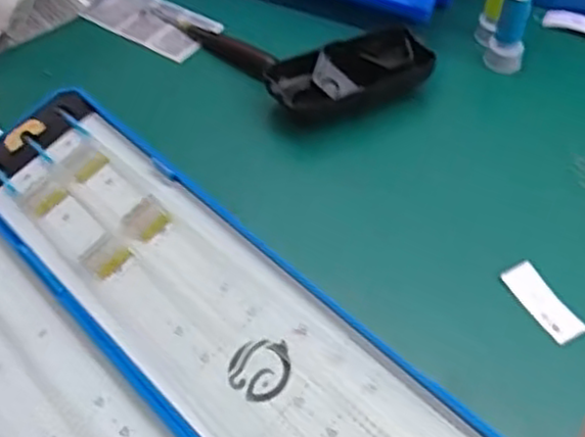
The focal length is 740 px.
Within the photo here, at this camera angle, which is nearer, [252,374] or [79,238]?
[252,374]

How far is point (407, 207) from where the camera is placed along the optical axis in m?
0.441

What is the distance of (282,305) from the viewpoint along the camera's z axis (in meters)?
0.356

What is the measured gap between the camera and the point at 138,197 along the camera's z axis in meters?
0.409

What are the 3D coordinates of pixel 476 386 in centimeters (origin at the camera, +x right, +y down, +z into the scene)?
(9.1, 8.3, 37.4)

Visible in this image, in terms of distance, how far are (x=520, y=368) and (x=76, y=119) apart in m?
0.288

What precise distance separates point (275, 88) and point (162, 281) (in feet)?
0.524

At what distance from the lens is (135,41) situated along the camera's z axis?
54.8 cm

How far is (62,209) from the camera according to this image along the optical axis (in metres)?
0.412

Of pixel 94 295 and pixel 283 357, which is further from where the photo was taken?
pixel 94 295

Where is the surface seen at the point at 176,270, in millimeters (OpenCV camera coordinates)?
(-60, 26, 380)

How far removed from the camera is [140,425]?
1.109 feet

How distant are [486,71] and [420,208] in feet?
0.476

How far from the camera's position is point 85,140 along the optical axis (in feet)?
1.427

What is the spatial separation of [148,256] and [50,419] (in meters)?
0.092

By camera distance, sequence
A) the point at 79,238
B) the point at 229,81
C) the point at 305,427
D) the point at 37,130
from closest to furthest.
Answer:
the point at 305,427
the point at 79,238
the point at 37,130
the point at 229,81

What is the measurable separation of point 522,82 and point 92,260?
319 mm

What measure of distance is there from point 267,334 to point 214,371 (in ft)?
0.097

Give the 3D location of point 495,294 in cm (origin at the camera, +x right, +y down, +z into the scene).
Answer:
(10.8, 4.0, 40.1)

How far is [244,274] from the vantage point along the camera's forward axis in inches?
14.52

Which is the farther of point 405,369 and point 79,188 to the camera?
point 79,188

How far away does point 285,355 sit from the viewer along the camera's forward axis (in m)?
0.344

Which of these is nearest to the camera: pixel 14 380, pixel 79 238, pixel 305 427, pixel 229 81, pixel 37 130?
pixel 305 427
